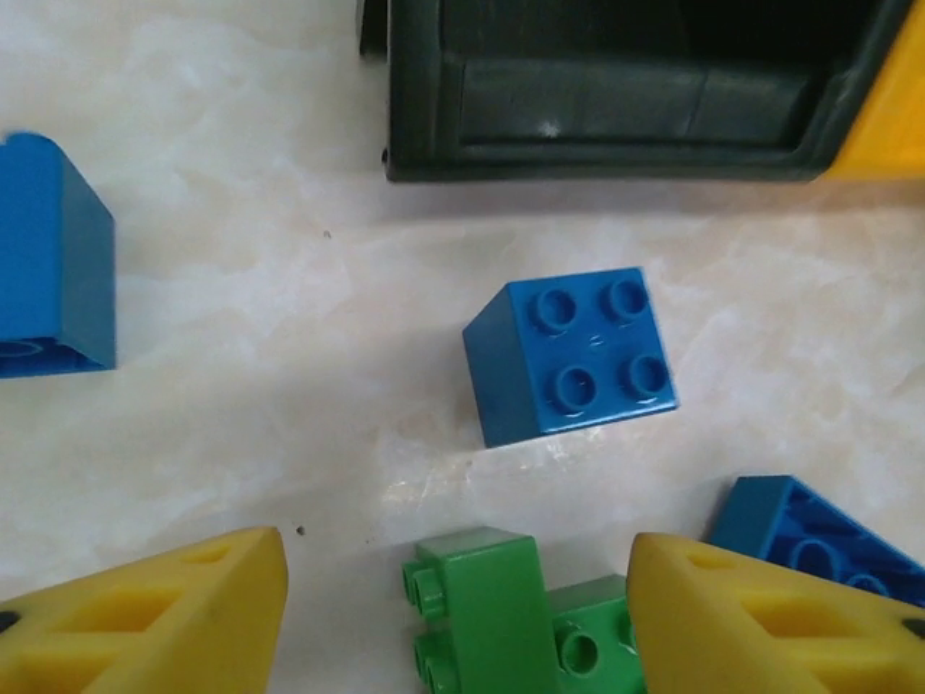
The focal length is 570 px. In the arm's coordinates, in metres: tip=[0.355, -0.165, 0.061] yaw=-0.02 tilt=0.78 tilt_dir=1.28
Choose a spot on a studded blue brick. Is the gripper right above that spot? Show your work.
Studded blue brick: pixel (564, 350)
Spot straight below the gripper: (429, 552)
Error right in the picture ~ 0.022 m
Error up in the picture ~ 0.039 m
Picture right, in the arm's axes = (cos(yaw), sin(yaw)) = (cos(-0.02), sin(-0.02)) = (1.000, -0.020)
Picture up, in the arm's axes = (-sin(yaw), cos(yaw)) = (0.020, 1.000)
Move = error right * picture right + error up * picture up = 0.022 * (1.000, -0.020) + 0.039 * (0.020, 1.000) = (0.023, 0.039) m
Target = tip + move = (0.355, -0.165) + (0.023, 0.039) = (0.378, -0.126) m
Length of the move = sqrt(0.023**2 + 0.039**2) = 0.045 m
Lined up (within 0.02 m)? 0.045 >= 0.02, so no
